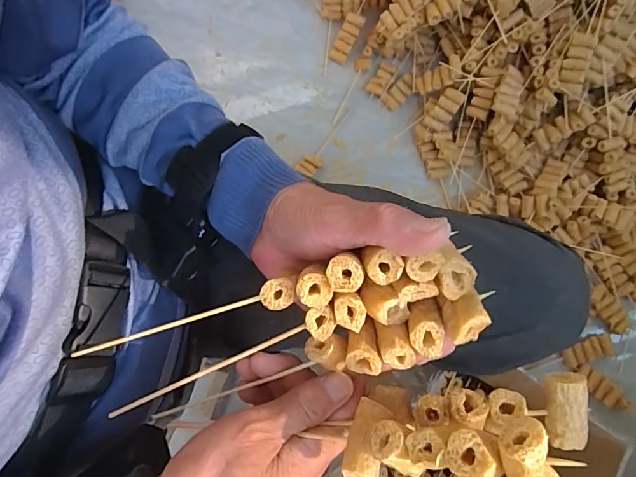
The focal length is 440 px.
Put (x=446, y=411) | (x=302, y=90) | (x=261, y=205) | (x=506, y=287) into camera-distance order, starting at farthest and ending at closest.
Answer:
(x=302, y=90), (x=506, y=287), (x=261, y=205), (x=446, y=411)

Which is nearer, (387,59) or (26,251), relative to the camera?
(26,251)

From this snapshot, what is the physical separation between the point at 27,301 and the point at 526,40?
2.664 ft

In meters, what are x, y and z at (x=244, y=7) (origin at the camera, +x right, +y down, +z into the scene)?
(-0.154, -0.484, 0.925)

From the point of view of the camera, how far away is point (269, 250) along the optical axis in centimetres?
27.3

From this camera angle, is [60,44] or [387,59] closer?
[60,44]

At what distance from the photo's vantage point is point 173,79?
29.9 centimetres

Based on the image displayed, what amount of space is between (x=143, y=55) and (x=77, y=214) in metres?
0.12

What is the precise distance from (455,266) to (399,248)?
0.03m

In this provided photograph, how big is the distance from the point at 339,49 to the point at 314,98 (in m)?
0.11

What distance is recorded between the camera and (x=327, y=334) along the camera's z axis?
22.9cm

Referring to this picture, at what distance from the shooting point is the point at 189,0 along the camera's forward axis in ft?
2.98

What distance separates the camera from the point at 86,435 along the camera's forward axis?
301 millimetres

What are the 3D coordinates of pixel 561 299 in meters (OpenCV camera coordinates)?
(0.187, 0.047, 0.339)

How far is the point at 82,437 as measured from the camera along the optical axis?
300 mm

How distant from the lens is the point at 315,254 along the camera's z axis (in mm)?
241

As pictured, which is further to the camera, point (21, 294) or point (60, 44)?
point (60, 44)

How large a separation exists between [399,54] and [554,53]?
28.2 cm

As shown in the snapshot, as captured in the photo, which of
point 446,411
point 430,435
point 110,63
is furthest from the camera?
point 110,63

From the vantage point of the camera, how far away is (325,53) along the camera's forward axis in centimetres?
89.8

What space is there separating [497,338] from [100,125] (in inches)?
13.50

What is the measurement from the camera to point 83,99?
30.9 centimetres

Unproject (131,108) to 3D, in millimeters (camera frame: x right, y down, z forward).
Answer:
(-124, -87, 293)
